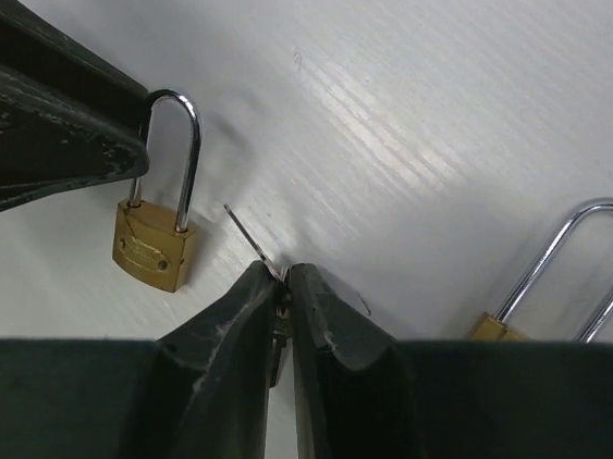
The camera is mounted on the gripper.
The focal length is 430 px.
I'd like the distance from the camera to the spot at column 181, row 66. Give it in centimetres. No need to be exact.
16 cm.
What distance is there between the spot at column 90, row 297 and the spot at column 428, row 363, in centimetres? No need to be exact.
18 cm.
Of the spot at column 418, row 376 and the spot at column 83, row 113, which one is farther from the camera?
The spot at column 83, row 113.
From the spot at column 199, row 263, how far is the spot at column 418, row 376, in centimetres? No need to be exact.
14 cm.
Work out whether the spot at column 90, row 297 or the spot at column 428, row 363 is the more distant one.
The spot at column 90, row 297.
